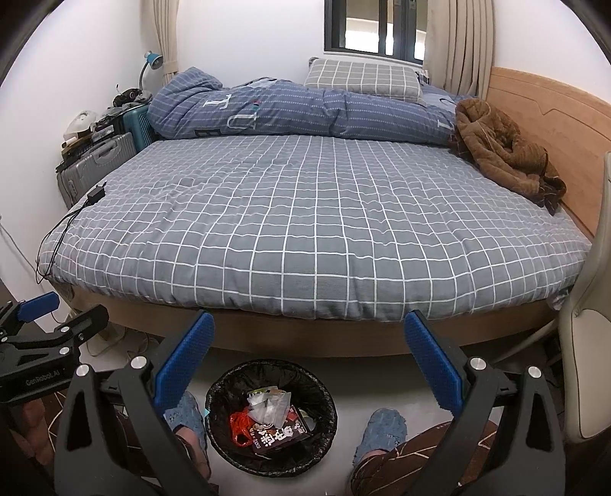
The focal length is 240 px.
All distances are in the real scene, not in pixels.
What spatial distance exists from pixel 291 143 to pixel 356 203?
532 mm

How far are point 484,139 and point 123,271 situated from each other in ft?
4.12

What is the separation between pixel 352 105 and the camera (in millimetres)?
881

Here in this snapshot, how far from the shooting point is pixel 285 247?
37.4 centimetres

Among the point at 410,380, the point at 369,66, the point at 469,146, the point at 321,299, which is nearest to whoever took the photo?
the point at 321,299

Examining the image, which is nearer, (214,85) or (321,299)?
(321,299)

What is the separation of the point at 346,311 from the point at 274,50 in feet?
4.96

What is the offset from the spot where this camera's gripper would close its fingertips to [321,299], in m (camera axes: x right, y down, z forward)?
(0.014, 0.039, 0.212)

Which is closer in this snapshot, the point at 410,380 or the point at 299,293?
the point at 299,293

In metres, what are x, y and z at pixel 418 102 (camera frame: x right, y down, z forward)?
(0.521, -0.710, 0.894)

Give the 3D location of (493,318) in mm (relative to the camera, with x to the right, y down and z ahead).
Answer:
(433, 165, 418)

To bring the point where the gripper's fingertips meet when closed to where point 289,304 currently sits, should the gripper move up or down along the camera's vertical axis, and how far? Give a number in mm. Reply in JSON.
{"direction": "down", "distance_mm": 47}

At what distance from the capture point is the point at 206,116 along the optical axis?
93.9 cm

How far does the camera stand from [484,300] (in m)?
0.34

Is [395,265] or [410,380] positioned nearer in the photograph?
[395,265]

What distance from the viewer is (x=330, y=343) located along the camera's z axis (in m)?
0.46

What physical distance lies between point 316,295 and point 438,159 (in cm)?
85.7

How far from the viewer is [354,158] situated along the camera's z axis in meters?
0.75

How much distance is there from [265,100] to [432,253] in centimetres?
94.2

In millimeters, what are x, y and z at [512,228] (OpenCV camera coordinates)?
(510, -51, 432)

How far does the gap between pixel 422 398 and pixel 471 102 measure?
4.064ft

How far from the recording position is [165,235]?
393 millimetres

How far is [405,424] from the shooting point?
51.9cm

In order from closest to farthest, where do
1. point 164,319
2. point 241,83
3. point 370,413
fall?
point 164,319 < point 370,413 < point 241,83

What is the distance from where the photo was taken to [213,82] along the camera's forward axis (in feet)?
3.42

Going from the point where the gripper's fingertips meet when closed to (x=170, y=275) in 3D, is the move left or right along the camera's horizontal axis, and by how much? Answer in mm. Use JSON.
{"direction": "left", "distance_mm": 243}

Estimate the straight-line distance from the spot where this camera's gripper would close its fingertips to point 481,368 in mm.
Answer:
92
